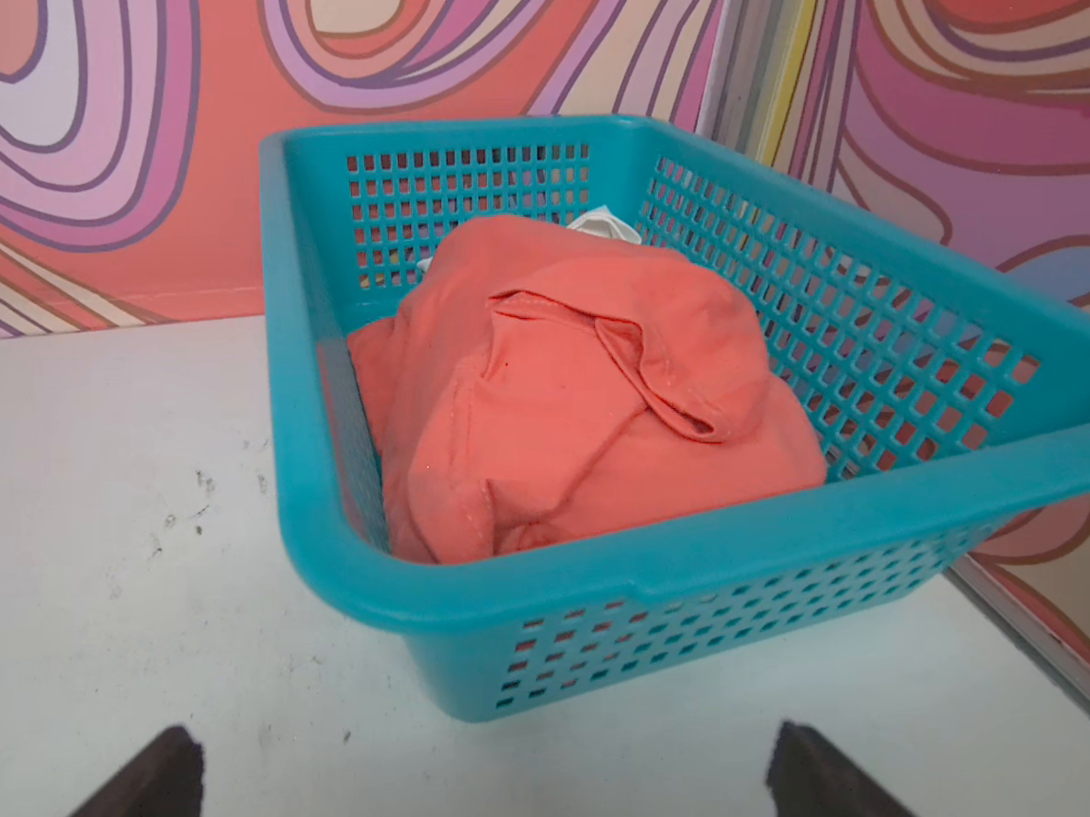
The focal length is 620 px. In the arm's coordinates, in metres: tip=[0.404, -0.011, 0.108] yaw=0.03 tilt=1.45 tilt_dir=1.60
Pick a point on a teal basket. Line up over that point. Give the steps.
Teal basket: at (982, 402)
Going straight down, the gripper lands: below the image
Error right in the image ≈ 0.179 m
Error up in the image ≈ 0.130 m
Image right, in the arm's axes = (cos(yaw), sin(yaw)) = (cos(0.03), sin(0.03)) = (1.000, 0.030)
Image up, in the arm's axes = (-sin(yaw), cos(yaw)) = (-0.030, 1.000)
Move = error right × image right + error up × image up = 0.179 × (1.000, 0.030) + 0.130 × (-0.030, 1.000) = (0.175, 0.135) m
Goal = tip + move = (0.404, -0.011) + (0.175, 0.135) = (0.579, 0.124) m
Length of the move = √(0.175² + 0.135²) = 0.221 m
Lined up to begin with (within 0.02 m)? 0.221 ≥ 0.02, so no
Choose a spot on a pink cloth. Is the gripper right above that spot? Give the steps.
Pink cloth: at (572, 394)
Going straight down, the gripper lands: below the image
Error right in the image ≈ 0.034 m
Error up in the image ≈ 0.139 m
Image right, in the arm's axes = (cos(yaw), sin(yaw)) = (cos(0.03), sin(0.03)) = (1.000, 0.030)
Image up, in the arm's axes = (-sin(yaw), cos(yaw)) = (-0.030, 1.000)
Move = error right × image right + error up × image up = 0.034 × (1.000, 0.030) + 0.139 × (-0.030, 1.000) = (0.030, 0.140) m
Goal = tip + move = (0.404, -0.011) + (0.030, 0.140) = (0.434, 0.129) m
Length of the move = √(0.030² + 0.140²) = 0.143 m
Lined up (within 0.02 m)? 0.143 ≥ 0.02, so no
